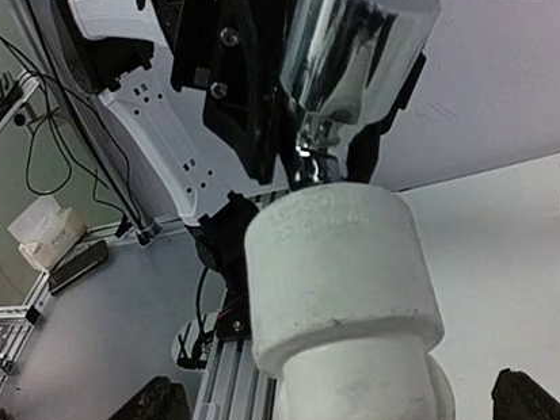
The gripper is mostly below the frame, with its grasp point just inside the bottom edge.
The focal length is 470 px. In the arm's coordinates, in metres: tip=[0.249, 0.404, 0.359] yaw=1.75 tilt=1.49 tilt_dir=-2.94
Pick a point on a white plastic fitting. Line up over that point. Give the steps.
White plastic fitting: pixel (345, 316)
Spot straight below the gripper: (347, 402)
Gap right in the picture ≈ 0.008 m
Gap up in the picture ≈ -0.003 m
Picture right, in the arm's axes = (cos(yaw), sin(yaw)) = (cos(1.75), sin(1.75)) = (-0.178, 0.984)
Picture up, in the arm's axes = (-sin(yaw), cos(yaw)) = (-0.984, -0.178)
Move = gap right * picture right + gap up * picture up = 0.008 * (-0.178, 0.984) + (-0.003) * (-0.984, -0.178) = (0.002, 0.008) m
Target = tip + move = (0.249, 0.404) + (0.002, 0.008) = (0.251, 0.412) m
Distance to move = sqrt(0.002^2 + 0.008^2) = 0.008 m
Already lined up (within 0.02 m)? 0.008 < 0.02, so yes
